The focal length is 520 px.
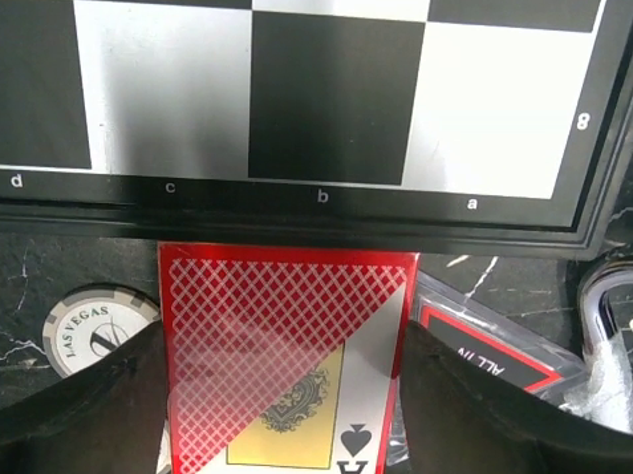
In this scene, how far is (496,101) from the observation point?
11.6 cm

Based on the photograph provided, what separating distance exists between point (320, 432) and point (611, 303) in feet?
0.325

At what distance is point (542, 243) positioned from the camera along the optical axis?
0.130 metres

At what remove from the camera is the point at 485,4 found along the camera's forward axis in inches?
4.28

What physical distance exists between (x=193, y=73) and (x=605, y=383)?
0.479 feet

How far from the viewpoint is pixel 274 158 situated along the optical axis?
118 millimetres

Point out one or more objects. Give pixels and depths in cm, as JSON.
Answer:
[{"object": "all-in plaque", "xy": [490, 352], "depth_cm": 15.7}, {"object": "red card deck", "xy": [284, 392], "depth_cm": 14.0}]

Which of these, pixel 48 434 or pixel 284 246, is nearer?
pixel 48 434

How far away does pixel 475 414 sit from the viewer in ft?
0.264

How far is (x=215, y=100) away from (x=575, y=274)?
11.7cm

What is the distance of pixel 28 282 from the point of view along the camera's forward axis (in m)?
0.147

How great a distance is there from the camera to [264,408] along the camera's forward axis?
14.2 centimetres

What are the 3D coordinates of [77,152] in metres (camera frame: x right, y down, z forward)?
(-0.054, -0.019, 0.115)

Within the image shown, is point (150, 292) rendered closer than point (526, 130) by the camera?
No

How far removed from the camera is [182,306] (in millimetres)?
128

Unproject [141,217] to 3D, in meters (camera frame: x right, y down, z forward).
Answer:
(-0.041, -0.005, 0.121)

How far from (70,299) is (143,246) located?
28 millimetres

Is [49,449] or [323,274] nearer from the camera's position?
[49,449]
